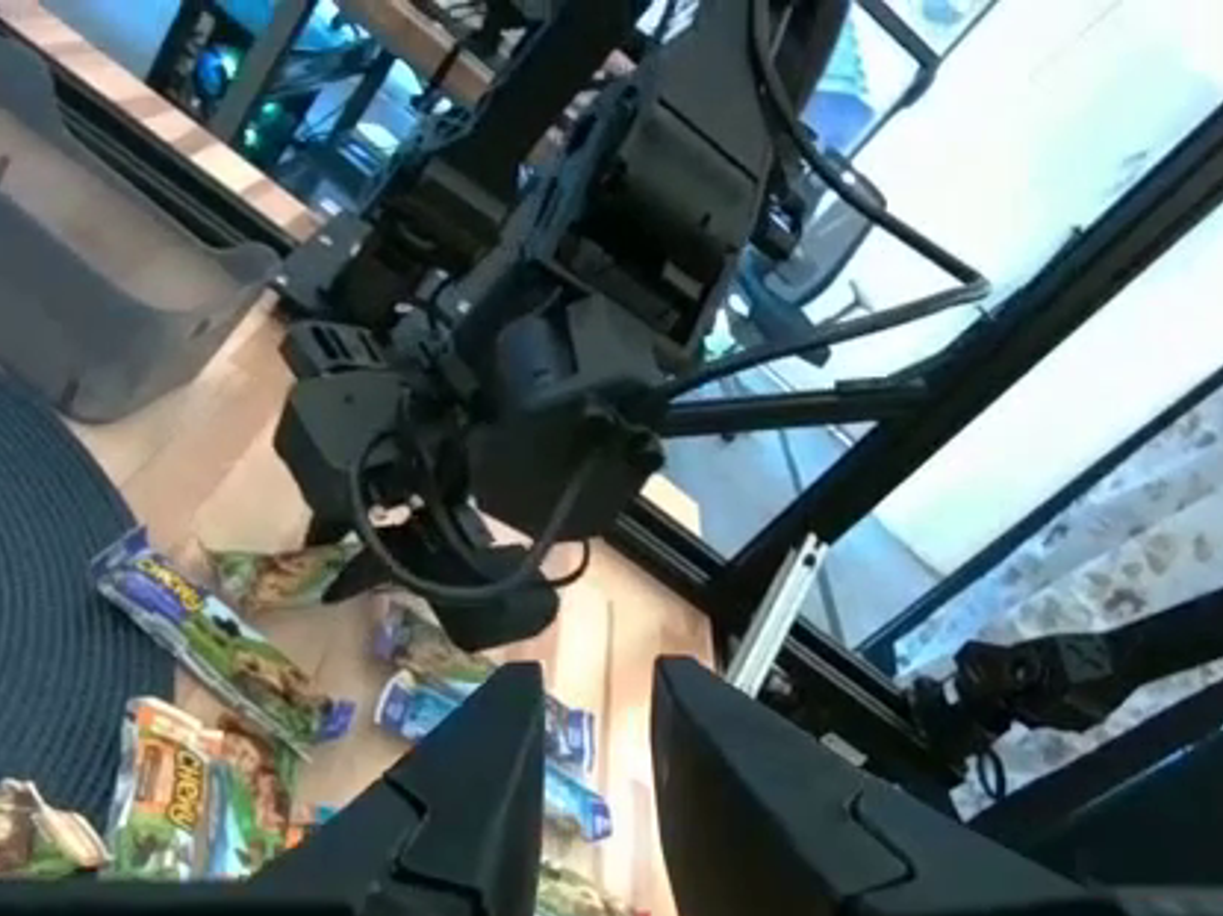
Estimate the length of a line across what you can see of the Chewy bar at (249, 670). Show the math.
True size ≈ 12.4 cm
Endpoints: (106, 550), (329, 738)
Size in the image = √((329 - 106)² + (738 - 550)²) = 292 px
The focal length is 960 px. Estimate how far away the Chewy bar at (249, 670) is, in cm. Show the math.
Distance from the camera = focal length · true size / size in the image = 960 · 12.4 / 292 = 40.8 cm
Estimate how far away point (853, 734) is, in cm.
82.8
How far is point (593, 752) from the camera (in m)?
0.550
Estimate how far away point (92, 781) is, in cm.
34.5
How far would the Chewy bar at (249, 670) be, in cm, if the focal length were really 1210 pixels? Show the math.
Distance from the camera = focal length · true size / size in the image = 1210 · 12.4 / 292 = 51.4 cm
